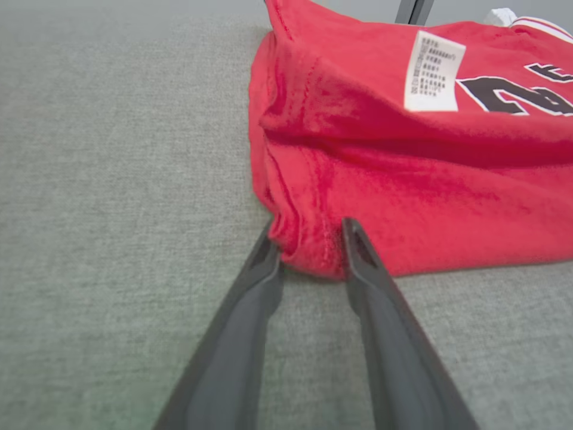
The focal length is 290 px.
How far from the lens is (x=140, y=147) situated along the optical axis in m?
0.14

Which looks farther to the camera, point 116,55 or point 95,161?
point 116,55

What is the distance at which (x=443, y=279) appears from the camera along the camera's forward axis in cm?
10.3

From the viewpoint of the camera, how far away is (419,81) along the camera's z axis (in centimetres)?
11.4

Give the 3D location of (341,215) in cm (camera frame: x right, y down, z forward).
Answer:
(2.1, 0.0, 10.9)

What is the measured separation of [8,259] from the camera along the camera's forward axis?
108 millimetres

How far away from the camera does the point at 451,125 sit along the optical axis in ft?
0.36

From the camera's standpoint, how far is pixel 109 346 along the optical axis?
92 mm

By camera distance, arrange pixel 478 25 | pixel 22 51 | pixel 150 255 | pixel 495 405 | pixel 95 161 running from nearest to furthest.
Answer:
pixel 495 405 → pixel 150 255 → pixel 95 161 → pixel 22 51 → pixel 478 25

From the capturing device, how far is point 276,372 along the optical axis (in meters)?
0.09

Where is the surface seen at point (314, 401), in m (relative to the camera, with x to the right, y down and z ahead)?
(0.008, 0.053, 0.084)

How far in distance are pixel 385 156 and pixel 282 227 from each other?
2.30 inches

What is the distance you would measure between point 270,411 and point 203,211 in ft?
0.23

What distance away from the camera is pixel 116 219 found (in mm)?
117

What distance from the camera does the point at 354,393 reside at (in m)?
0.09

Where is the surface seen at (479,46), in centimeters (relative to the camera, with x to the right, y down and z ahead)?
(16.3, -14.3, 22.4)

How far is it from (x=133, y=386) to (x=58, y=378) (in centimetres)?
2.1

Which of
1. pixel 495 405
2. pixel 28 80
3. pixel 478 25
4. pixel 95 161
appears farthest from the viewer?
pixel 478 25

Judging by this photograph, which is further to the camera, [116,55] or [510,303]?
[116,55]

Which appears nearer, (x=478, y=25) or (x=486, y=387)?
(x=486, y=387)

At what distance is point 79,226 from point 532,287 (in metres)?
0.17

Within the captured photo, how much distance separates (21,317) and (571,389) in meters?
0.18

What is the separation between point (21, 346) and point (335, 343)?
9.4 cm
